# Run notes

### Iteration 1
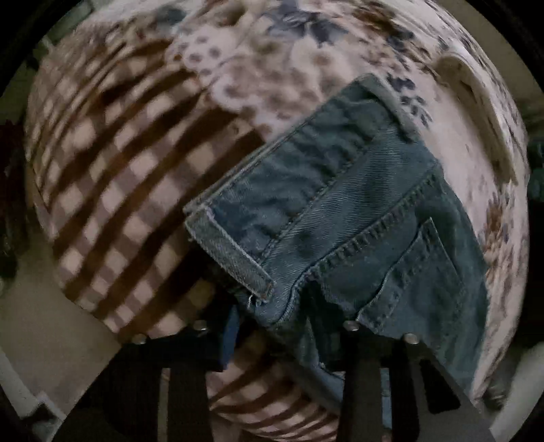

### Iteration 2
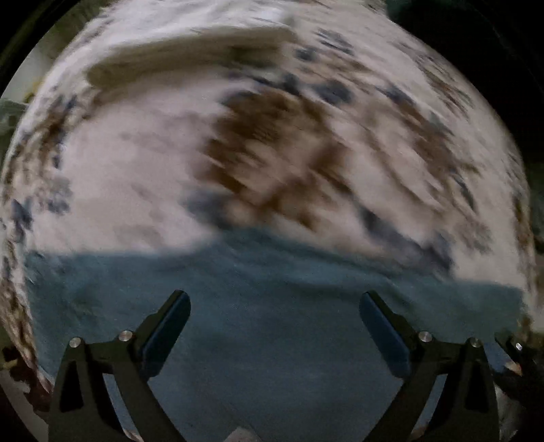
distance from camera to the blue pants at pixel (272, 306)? 6.2 inches.
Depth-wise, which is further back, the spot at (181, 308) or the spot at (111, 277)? The spot at (111, 277).
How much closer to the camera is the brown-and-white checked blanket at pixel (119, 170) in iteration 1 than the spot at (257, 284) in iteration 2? 1.9 inches.
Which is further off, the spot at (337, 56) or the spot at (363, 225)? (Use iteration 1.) The spot at (337, 56).
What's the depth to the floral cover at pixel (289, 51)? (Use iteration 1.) 5.4 inches.
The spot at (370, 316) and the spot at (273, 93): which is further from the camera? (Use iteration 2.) The spot at (273, 93).
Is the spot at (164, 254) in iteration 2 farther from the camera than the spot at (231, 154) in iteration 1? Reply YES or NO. YES.
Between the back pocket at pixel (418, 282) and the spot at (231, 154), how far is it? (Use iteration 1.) 6.5 inches.
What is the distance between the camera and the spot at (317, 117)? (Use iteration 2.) 7.0 inches.
